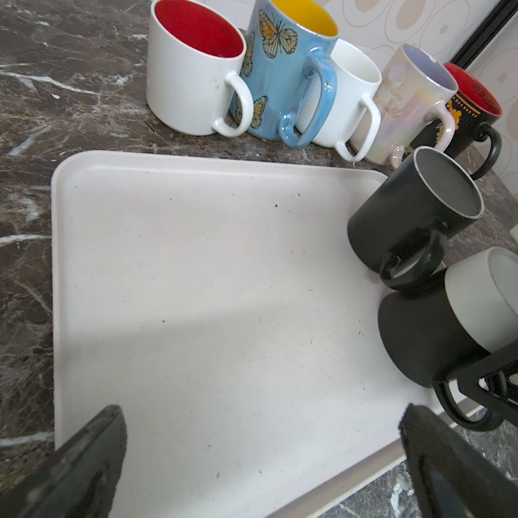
<question>If the gripper were to line up with the black mug at column 426, row 202, would it shift left or right?</question>
<answer>Right</answer>
<question>I'd like the distance from the camera to the black mug at column 426, row 202. Use inches.</question>
<answer>9.5 in</answer>
<question>How far must you still advance to be level with the blue mug at column 293, row 31 (inches)?</question>
<answer>9.9 in</answer>
<question>In the image from the wrist camera, what shift lines the gripper up on the blue mug at column 293, row 31 (inches)?</question>
<answer>Right by 1.1 in, up by 5.6 in</answer>
